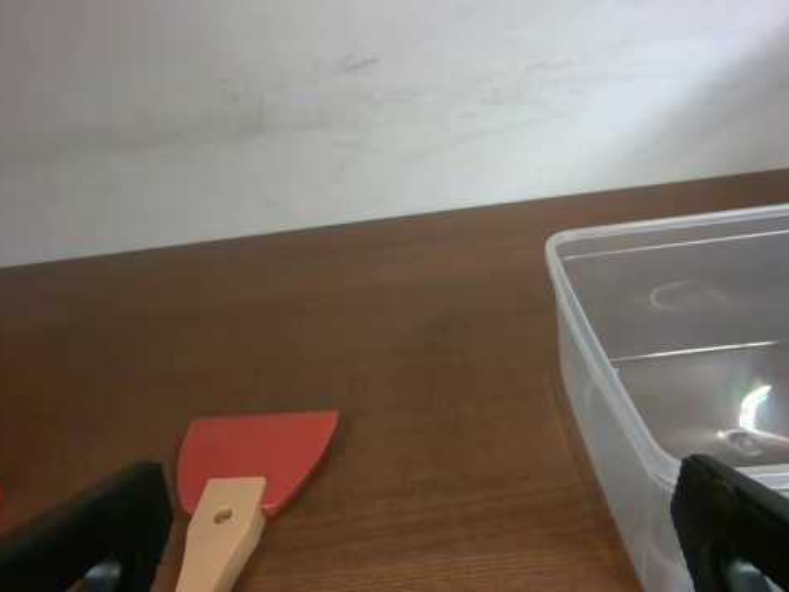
Q1. how much further forward from the jaw tips to the container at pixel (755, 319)
A1. 23.9 cm.

Q2. The container sideways from the fingers: how far?
A2. From here, 21.8 cm to the right.

Q3. Give the lateral move that would center the gripper on the screwed cream handle.
A3. 10.2 cm to the left to line up with the screwed cream handle.

Q4. Report the distance the screwed cream handle lies ahead of the fingertips along the gripper's heading.
A4. Something like 11.9 cm.

